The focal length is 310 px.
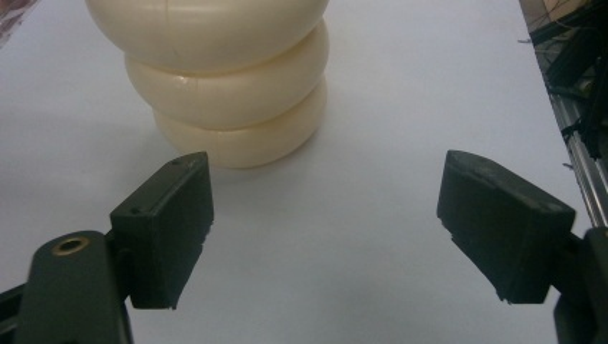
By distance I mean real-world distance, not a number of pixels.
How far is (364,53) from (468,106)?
8.6 centimetres

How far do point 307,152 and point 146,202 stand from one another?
0.124 m

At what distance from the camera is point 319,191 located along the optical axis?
173mm

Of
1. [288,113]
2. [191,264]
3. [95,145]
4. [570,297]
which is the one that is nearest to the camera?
[570,297]

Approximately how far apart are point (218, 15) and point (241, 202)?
0.096m

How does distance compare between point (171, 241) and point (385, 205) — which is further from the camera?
point (385, 205)

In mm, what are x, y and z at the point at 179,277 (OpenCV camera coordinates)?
(-31, 27, 79)

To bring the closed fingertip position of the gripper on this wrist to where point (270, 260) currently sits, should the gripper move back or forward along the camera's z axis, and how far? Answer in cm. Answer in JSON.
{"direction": "forward", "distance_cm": 3.9}

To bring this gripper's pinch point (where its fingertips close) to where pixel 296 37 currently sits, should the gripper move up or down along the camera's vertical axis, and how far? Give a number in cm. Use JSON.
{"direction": "up", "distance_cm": 6.0}

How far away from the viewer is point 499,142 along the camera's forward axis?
7.45 inches

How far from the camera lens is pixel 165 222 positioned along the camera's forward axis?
0.072 m

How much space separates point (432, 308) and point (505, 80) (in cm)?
17.4

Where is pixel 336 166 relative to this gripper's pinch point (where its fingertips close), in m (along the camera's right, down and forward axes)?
(0.010, -0.009, 0.070)

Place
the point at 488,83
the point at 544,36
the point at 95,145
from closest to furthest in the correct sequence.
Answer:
the point at 95,145
the point at 488,83
the point at 544,36

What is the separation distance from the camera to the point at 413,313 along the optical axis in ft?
0.447

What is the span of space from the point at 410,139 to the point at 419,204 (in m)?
0.045

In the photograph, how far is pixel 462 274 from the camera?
14.5 centimetres

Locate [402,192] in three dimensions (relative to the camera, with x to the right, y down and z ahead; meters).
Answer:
(0.054, 0.012, 0.171)

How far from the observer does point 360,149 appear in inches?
7.44

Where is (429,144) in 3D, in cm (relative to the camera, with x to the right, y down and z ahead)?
(7.7, -1.7, 19.0)

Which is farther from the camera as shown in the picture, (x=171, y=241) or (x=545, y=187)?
(x=545, y=187)

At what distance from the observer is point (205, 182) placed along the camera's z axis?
9.7 centimetres

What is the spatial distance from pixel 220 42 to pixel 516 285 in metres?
0.112

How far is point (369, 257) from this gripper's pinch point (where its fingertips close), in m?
0.057

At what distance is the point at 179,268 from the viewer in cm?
7.9

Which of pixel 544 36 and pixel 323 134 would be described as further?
pixel 544 36

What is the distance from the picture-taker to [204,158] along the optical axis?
0.097 m
